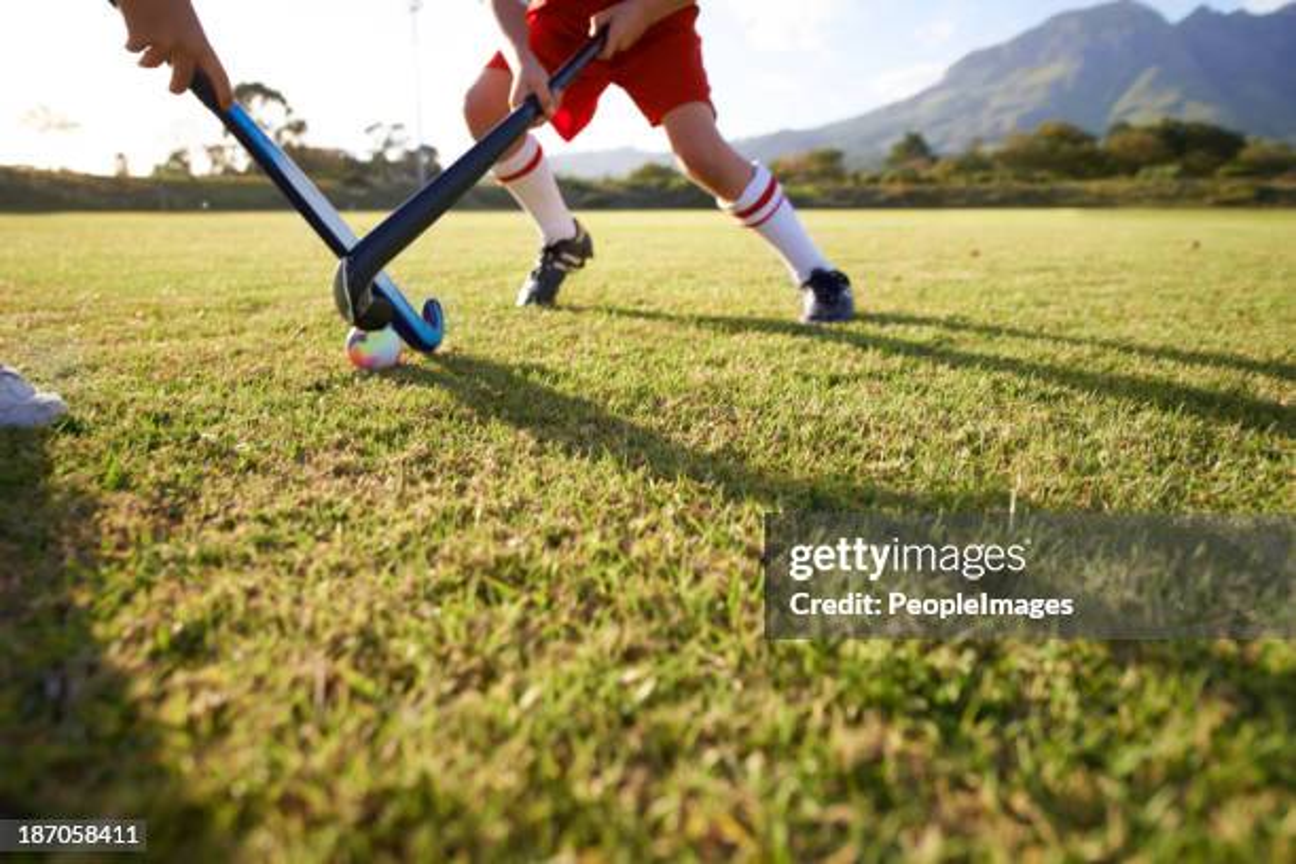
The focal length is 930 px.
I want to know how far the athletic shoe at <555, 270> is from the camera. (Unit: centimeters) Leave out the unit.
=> 218.3
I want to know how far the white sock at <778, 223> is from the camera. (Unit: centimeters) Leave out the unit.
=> 193.2
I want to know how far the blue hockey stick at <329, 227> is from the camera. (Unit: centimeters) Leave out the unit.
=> 140.0
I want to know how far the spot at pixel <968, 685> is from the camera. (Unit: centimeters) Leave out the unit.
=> 70.8
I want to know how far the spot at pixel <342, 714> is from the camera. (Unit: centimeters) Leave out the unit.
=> 67.0
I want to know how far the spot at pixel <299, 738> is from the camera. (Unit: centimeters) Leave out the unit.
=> 65.4
